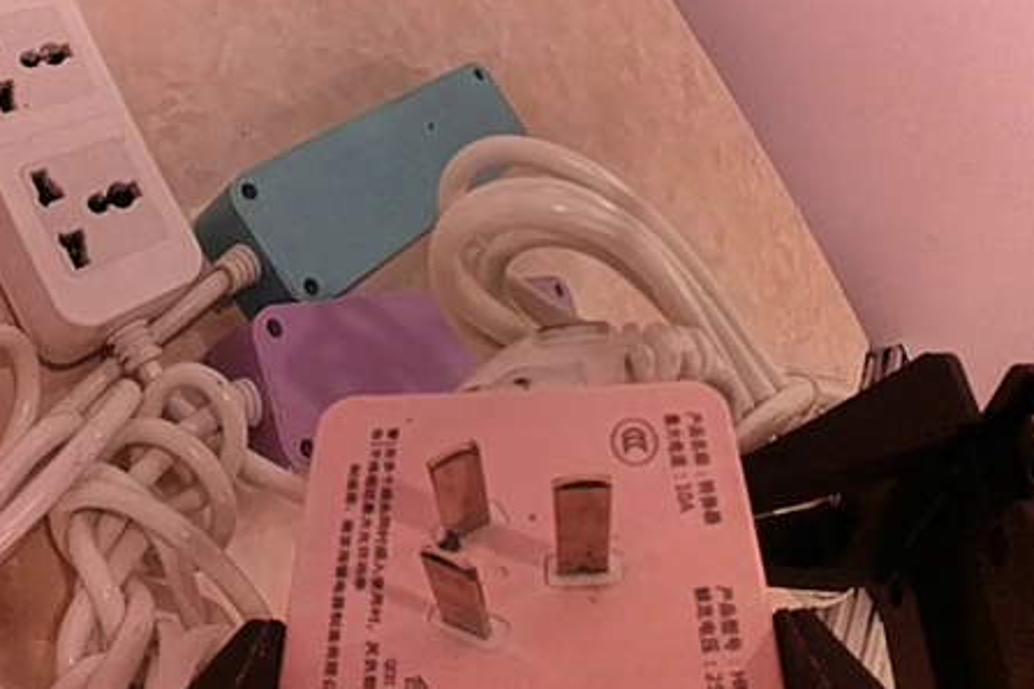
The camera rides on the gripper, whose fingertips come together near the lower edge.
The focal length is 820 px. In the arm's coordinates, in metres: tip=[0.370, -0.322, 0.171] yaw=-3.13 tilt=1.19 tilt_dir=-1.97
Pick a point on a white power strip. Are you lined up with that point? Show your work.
White power strip: at (75, 211)
Spot straight below the gripper: (526, 657)
Offset right in the picture ≈ -0.048 m
Offset up in the picture ≈ 0.111 m
Picture right, in the arm's axes = (cos(yaw), sin(yaw)) = (cos(-3.13), sin(-3.13)) = (-1.000, -0.012)
Picture up, in the arm's axes = (-sin(yaw), cos(yaw)) = (0.012, -1.000)
Move = offset right · picture right + offset up · picture up = -0.048 · (-1.000, -0.012) + 0.111 · (0.012, -1.000) = (0.049, -0.110) m
New position = tip + move = (0.370, -0.322) + (0.049, -0.110) = (0.419, -0.432) m
Distance to move = √(0.049² + (-0.110)²) = 0.120 m
Lined up (within 0.02 m)? 0.120 ≥ 0.02, so no
